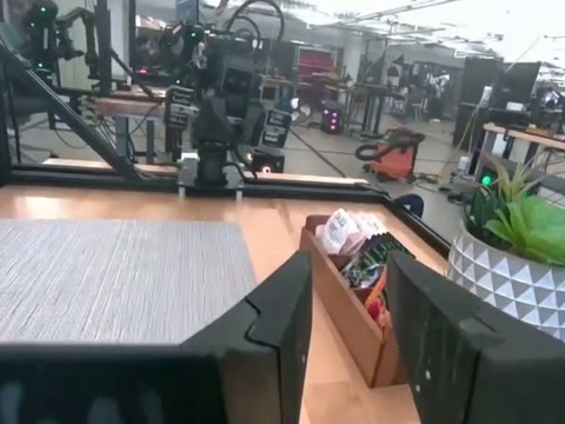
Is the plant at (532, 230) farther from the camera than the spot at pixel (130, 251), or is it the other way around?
the spot at pixel (130, 251)
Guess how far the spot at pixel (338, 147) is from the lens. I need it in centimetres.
~447.2 centimetres
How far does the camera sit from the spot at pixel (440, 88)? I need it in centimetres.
~441.4 centimetres
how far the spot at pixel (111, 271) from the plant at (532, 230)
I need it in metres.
~0.440 metres
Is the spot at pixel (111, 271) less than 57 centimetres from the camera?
yes
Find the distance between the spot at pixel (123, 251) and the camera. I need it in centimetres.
~50.1 centimetres
